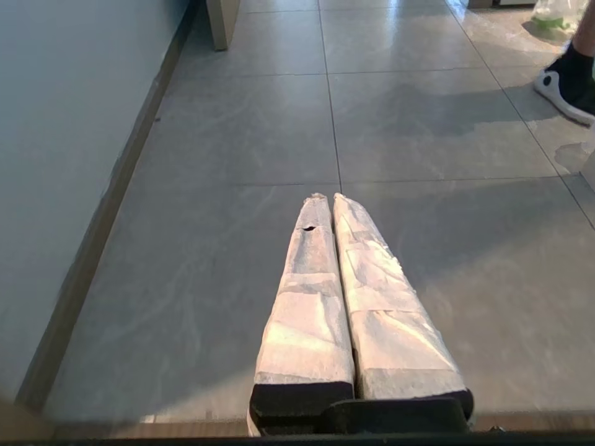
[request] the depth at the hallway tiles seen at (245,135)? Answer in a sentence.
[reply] Measured from the camera, the hallway tiles seen at (245,135) is 1312 mm away.
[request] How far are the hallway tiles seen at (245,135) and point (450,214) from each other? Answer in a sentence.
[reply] Point (450,214) lies at a distance from the hallway tiles seen at (245,135) of about 674 mm.
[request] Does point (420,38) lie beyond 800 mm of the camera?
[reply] Yes.
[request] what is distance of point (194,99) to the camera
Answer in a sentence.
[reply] Along the camera's viewing axis, point (194,99) is 1465 mm out.
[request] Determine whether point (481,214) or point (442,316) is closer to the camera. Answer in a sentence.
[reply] Of point (481,214) and point (442,316), the shallower in depth is point (442,316).
